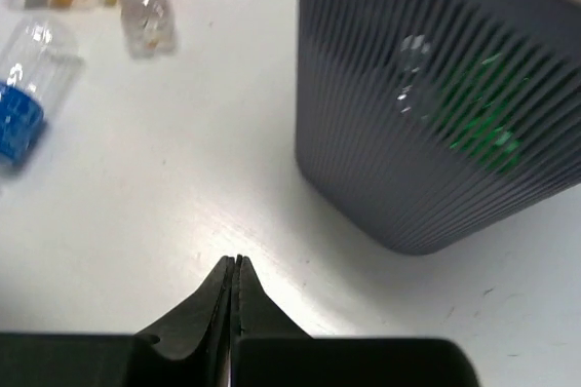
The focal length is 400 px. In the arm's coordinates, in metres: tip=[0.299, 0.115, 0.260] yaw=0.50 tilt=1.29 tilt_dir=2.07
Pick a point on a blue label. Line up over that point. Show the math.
Blue label: pixel (0, 120)
Spot straight below the gripper: (248, 341)
Gap right in the picture ≈ -0.250 m
Gap up in the picture ≈ 0.205 m
Picture right, in the arm's axes = (cos(yaw), sin(yaw)) = (cos(0.50), sin(0.50)) = (0.878, 0.479)
Picture up, in the arm's axes = (-sin(yaw), cos(yaw)) = (-0.479, 0.878)
Move = gap right × picture right + gap up × picture up = -0.250 × (0.878, 0.479) + 0.205 × (-0.479, 0.878) = (-0.318, 0.060) m
Target = tip + move = (0.299, 0.115) + (-0.318, 0.060) = (-0.019, 0.175) m
Length of the move = √((-0.318)² + 0.060²) = 0.324 m
Lined up already (within 0.02 m)? 0.324 ≥ 0.02, so no
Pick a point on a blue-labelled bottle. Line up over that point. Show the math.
Blue-labelled bottle: pixel (13, 103)
Spot straight below the gripper: (248, 341)
Gap right in the picture ≈ -0.242 m
Gap up in the picture ≈ 0.225 m
Picture right, in the arm's axes = (cos(yaw), sin(yaw)) = (cos(0.50), sin(0.50)) = (0.878, 0.479)
Picture up, in the arm's axes = (-sin(yaw), cos(yaw)) = (-0.479, 0.878)
Move = gap right × picture right + gap up × picture up = -0.242 × (0.878, 0.479) + 0.225 × (-0.479, 0.878) = (-0.320, 0.082) m
Target = tip + move = (0.299, 0.115) + (-0.320, 0.082) = (-0.021, 0.197) m
Length of the move = √((-0.320)² + 0.082²) = 0.330 m
Lined up already (within 0.02 m)? 0.330 ≥ 0.02, so no
